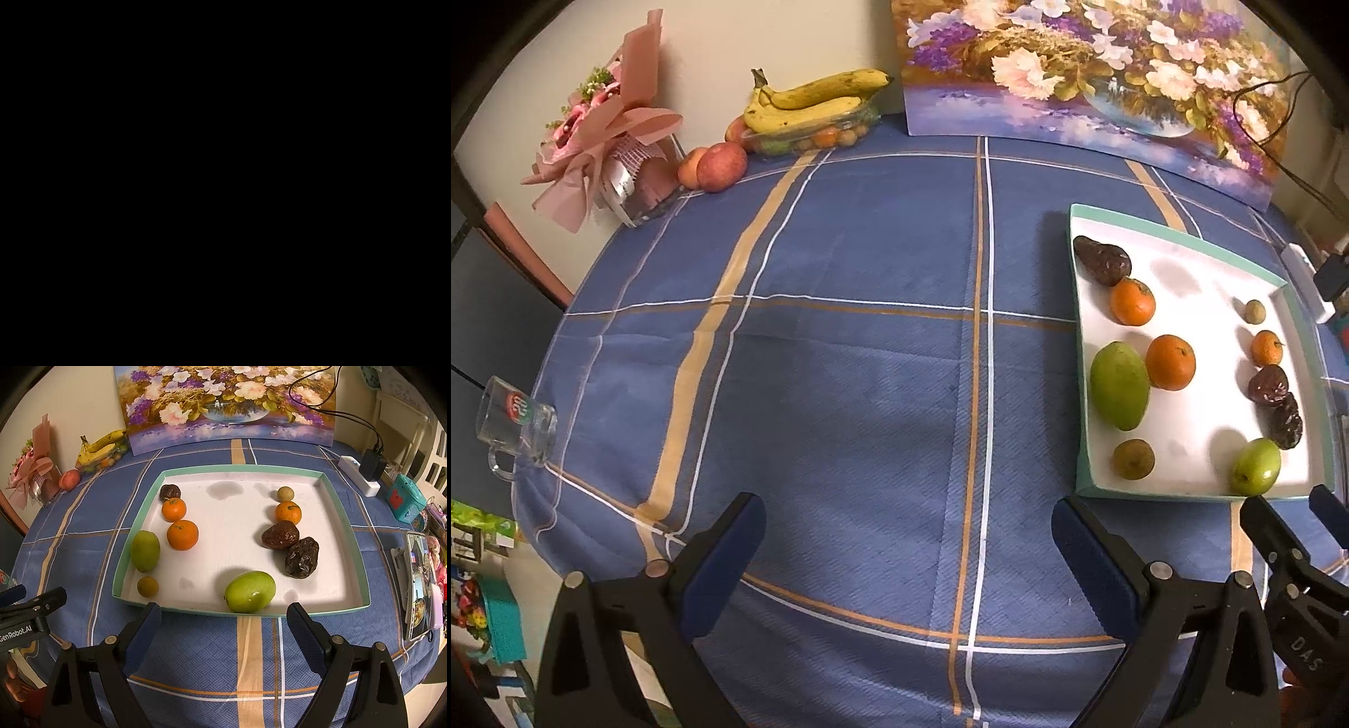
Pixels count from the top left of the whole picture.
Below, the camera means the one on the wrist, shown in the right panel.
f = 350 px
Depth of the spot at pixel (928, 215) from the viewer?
11.0 inches
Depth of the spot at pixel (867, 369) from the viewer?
8.9 inches
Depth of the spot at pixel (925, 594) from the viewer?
6.6 inches
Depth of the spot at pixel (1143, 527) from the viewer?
6.3 inches
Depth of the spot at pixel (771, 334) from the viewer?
9.8 inches
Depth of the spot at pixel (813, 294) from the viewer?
10.2 inches
